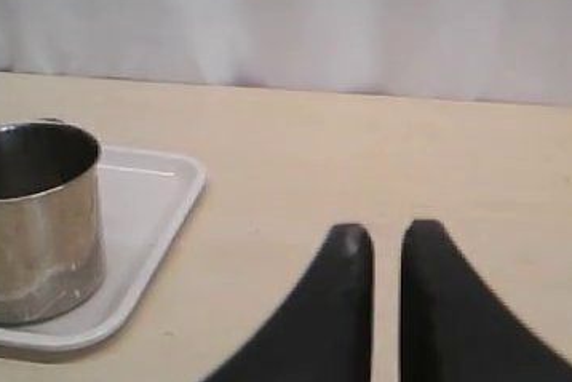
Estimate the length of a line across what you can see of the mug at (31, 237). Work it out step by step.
True size: about 11.3 cm
Edge pixels: (3, 124), (52, 316)
Size in the image = sqrt((52 - 3)^2 + (316 - 124)^2) = 198 px
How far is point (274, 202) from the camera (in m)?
0.548
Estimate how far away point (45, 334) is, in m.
0.403
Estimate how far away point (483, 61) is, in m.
0.721
